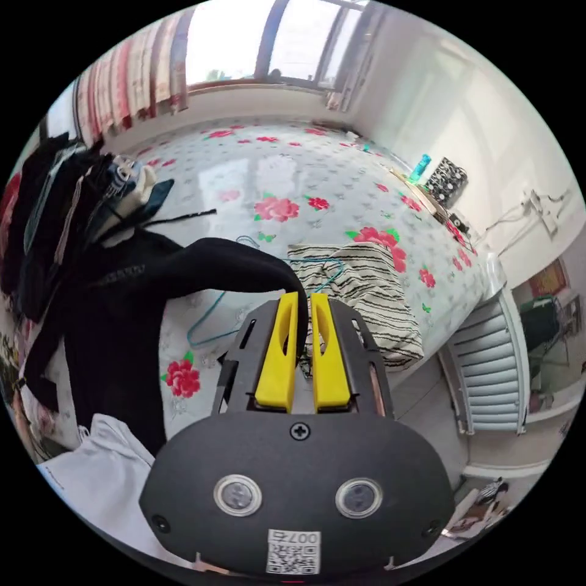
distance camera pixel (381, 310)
0.380 meters
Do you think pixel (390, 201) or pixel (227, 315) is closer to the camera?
Pixel (227, 315)
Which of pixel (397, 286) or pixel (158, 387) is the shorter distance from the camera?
Pixel (158, 387)
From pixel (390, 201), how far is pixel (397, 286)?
0.548 meters
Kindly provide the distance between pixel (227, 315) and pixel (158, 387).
0.240 meters
